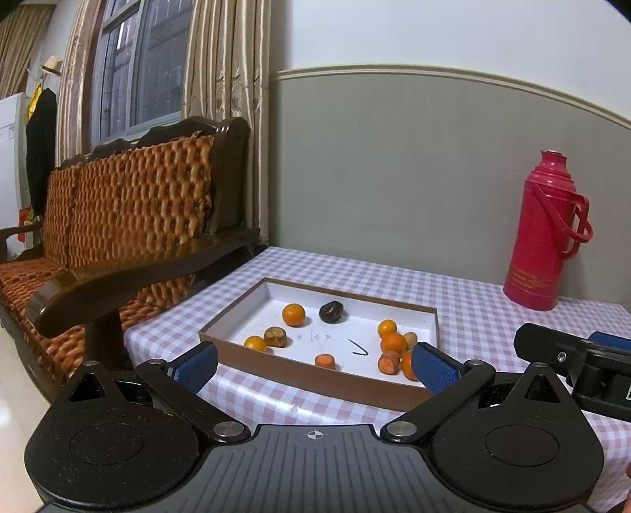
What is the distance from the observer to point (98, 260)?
94.0 centimetres

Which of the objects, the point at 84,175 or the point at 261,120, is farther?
the point at 84,175

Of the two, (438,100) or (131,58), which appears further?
(131,58)

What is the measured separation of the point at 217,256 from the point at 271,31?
0.75 metres

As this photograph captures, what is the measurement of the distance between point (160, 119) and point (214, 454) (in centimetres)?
143.1

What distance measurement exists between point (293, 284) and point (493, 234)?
53.6cm

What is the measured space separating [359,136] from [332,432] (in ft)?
2.59

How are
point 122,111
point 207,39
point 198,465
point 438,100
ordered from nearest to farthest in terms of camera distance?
point 198,465, point 438,100, point 207,39, point 122,111

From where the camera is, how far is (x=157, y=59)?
103.5cm

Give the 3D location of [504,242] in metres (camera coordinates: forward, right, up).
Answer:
(0.661, 0.503, 0.078)

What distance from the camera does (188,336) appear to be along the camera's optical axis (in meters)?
0.44

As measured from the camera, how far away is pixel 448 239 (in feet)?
2.37

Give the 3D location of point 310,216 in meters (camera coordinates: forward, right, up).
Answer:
(0.860, -0.014, 0.163)

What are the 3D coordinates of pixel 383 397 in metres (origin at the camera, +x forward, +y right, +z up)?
(0.316, 0.080, -0.147)

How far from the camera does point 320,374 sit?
33.3 cm

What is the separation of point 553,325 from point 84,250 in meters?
1.62

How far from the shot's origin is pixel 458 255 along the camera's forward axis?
2.381 ft

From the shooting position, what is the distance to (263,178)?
835 mm

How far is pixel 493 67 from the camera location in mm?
530

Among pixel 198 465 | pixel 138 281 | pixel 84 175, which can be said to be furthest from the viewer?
pixel 84 175

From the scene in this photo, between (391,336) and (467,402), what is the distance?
355 mm

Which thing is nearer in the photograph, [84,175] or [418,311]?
[418,311]

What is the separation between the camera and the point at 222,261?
76.1cm
